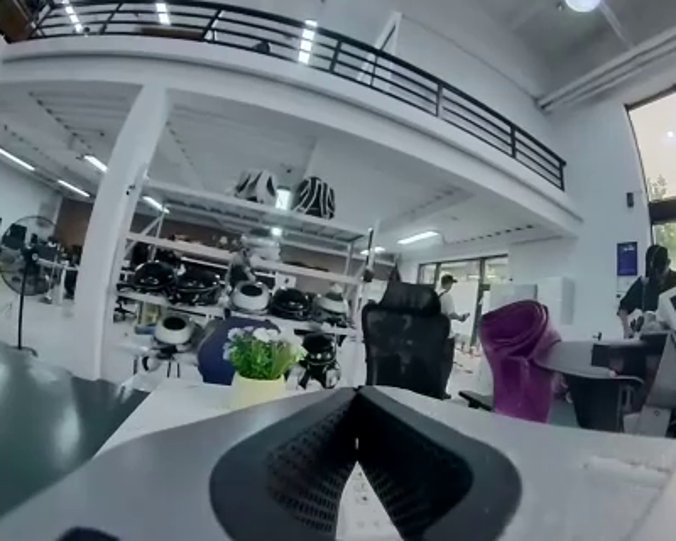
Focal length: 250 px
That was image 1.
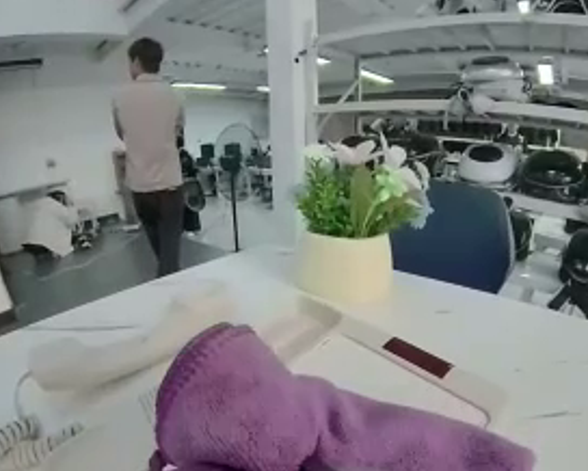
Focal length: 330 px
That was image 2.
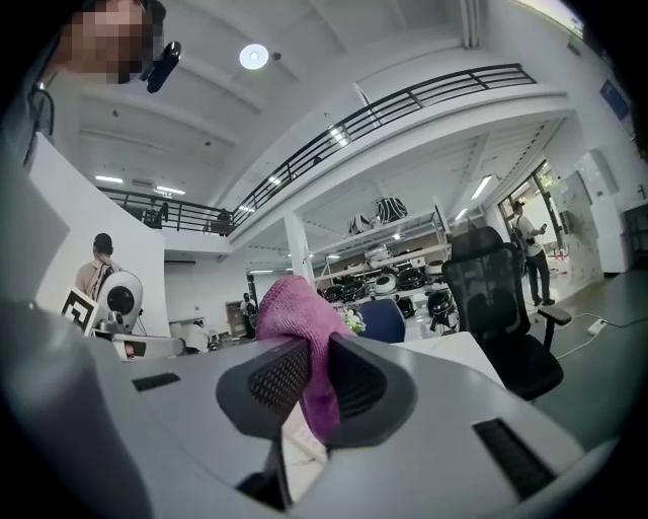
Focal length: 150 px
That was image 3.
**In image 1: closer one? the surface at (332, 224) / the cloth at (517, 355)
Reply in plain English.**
The nearer one is the cloth at (517, 355).

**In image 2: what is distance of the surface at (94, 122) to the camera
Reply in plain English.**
The camera is 4.17 m from the surface at (94, 122).

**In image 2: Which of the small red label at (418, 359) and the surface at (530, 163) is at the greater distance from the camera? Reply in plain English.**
The surface at (530, 163) is the farther one.

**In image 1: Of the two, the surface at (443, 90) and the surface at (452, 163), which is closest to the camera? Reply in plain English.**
the surface at (452, 163)

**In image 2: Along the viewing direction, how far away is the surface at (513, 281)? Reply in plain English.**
Estimated at 1.49 m.

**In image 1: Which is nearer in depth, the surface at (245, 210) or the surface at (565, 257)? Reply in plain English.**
Pretty sure it's the surface at (245, 210).

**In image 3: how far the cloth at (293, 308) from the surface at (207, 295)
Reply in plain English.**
They're about 5.19 m apart.

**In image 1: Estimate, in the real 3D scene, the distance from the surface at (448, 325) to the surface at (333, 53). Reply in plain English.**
Straight line: 2.79 m.

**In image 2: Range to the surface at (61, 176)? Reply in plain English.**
Around 3.90 m.

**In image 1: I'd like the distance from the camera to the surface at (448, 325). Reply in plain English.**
Roughly 1.34 m from the viewpoint.

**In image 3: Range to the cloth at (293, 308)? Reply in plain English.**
0.10 m or so.

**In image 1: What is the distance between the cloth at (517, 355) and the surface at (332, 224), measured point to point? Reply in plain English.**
It comes to 1.89 m.

